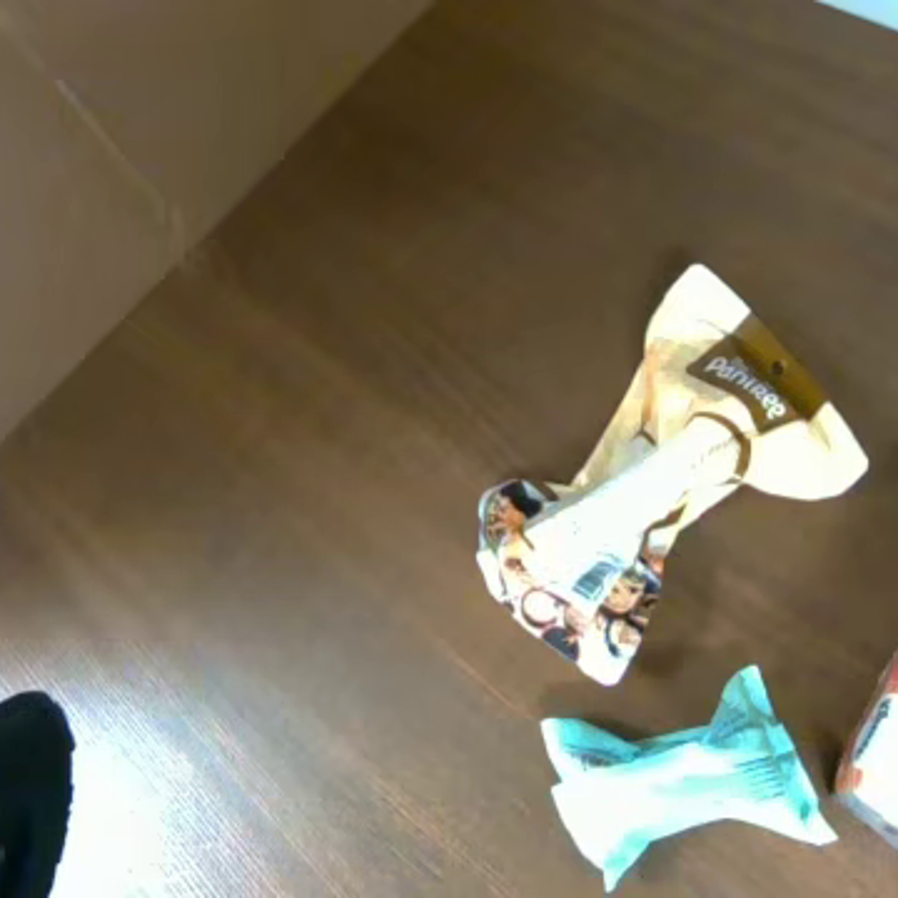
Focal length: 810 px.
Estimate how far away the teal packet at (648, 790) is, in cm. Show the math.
Physical span ≈ 11.4 cm
Edges: (560, 814), (794, 753)
Apparent span = sqrt((794 - 560)^2 + (814 - 753)^2) = 242 px
Depth = focal length * physical span / apparent span = 810 * 11.4 / 242 = 38.2 cm
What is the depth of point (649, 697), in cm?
42.4
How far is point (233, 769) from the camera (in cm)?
44.4
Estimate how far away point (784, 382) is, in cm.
44.6
